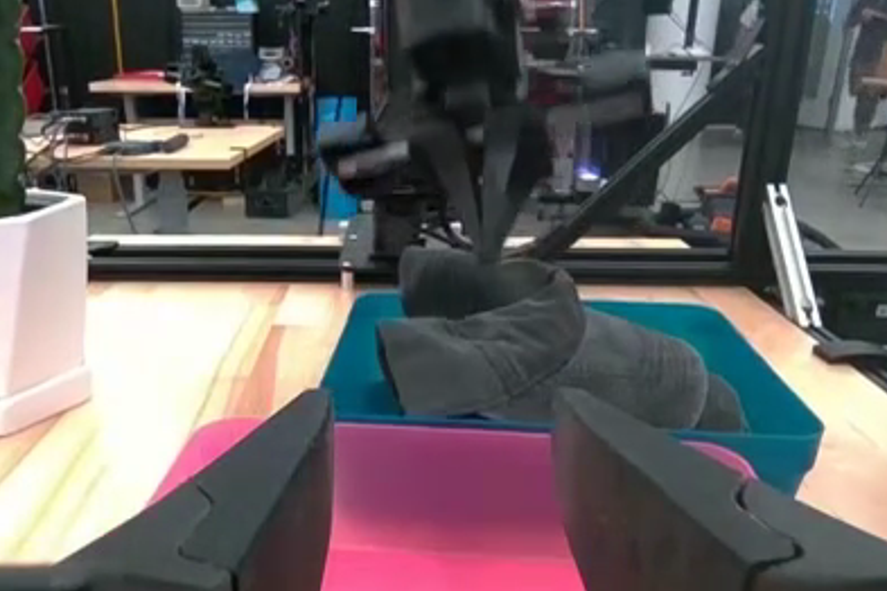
**Question:** Where's the blue box seen at 542,359 relative to the claw, left or right?
**Answer:** right

**Question:** Forward distance along the approach axis, fingertips to the blue box seen at 542,359?
**Answer:** 24.9 centimeters

